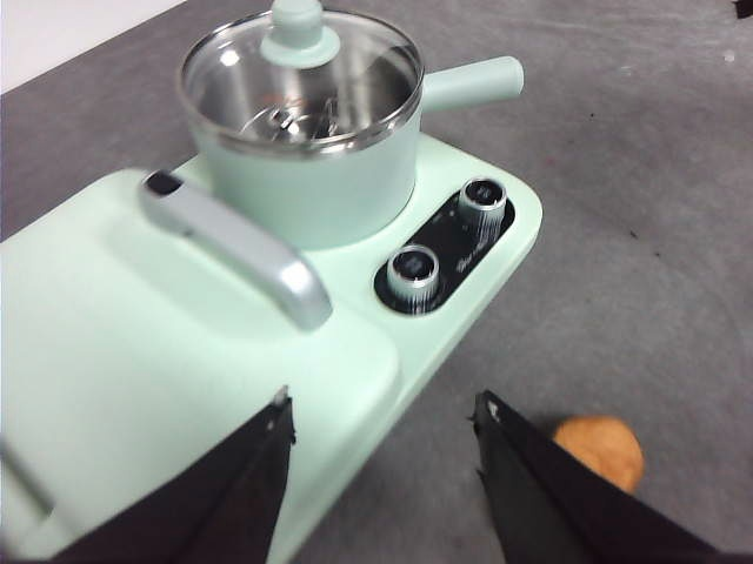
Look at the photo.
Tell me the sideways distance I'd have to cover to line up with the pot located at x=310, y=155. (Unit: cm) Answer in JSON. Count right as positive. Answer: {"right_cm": -4.4}
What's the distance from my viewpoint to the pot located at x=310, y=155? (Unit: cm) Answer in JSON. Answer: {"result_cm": 30.5}
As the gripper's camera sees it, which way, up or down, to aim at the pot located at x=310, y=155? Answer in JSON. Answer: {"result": "up"}
